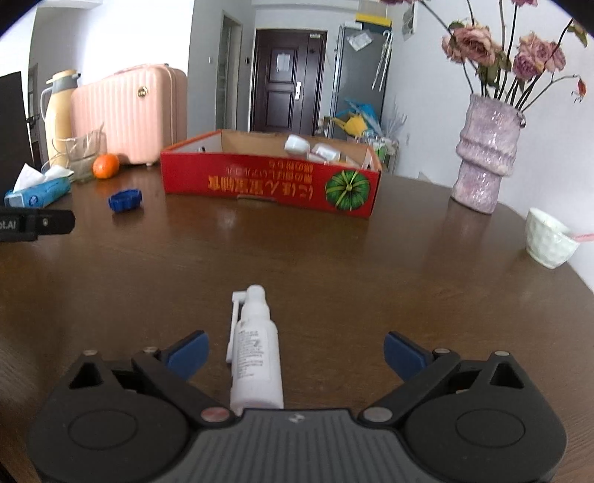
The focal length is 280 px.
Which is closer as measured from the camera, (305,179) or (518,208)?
(305,179)

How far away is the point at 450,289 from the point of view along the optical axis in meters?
0.25

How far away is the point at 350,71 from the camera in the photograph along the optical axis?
7.534 ft

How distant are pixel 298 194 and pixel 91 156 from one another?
495 mm

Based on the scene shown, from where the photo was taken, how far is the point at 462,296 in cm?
24.1

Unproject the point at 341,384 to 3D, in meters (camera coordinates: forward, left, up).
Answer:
(0.161, -0.027, -0.073)

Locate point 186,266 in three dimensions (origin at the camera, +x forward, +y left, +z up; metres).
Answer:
(0.245, 0.105, 0.002)

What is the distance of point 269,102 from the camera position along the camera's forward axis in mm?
4011

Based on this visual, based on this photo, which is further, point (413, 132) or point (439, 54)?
point (413, 132)

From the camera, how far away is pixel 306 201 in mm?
364

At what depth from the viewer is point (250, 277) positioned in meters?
0.24

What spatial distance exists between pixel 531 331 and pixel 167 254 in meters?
0.38

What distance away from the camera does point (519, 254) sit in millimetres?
340

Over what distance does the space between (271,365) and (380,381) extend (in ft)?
0.24

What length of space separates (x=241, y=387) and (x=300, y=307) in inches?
3.88

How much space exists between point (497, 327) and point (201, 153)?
40.9 centimetres

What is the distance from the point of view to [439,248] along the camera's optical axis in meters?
0.32

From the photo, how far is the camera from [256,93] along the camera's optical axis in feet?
12.89

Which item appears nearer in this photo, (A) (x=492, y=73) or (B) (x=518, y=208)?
(A) (x=492, y=73)

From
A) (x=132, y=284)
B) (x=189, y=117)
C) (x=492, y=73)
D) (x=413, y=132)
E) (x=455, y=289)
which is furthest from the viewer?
(x=189, y=117)

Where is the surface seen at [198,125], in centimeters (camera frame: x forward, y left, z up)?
(265.6, 111.1, 159.5)

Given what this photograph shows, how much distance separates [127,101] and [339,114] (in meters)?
2.50

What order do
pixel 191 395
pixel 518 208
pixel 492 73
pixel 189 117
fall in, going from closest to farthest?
pixel 191 395 → pixel 492 73 → pixel 518 208 → pixel 189 117
